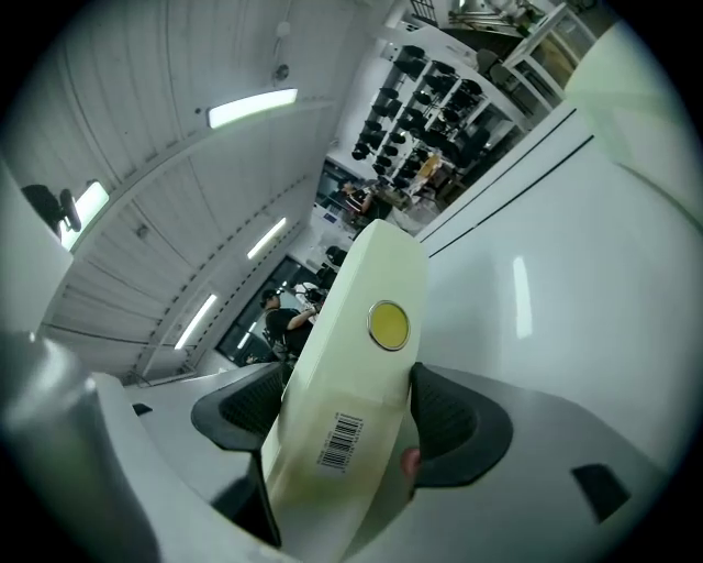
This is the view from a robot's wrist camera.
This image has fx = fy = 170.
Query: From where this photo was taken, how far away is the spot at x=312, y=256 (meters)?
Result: The camera is 4.693 m from the spot at x=312, y=256.
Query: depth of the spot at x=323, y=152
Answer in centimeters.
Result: About 317.9 cm.
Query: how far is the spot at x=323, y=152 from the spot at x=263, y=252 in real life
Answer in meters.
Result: About 2.937 m, straight-line.
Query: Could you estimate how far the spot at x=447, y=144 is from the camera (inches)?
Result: 61.7 in, roughly.
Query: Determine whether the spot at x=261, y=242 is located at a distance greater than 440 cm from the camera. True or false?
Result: False
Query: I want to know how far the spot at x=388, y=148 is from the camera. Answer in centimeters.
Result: It's roughly 213.4 cm from the lens.
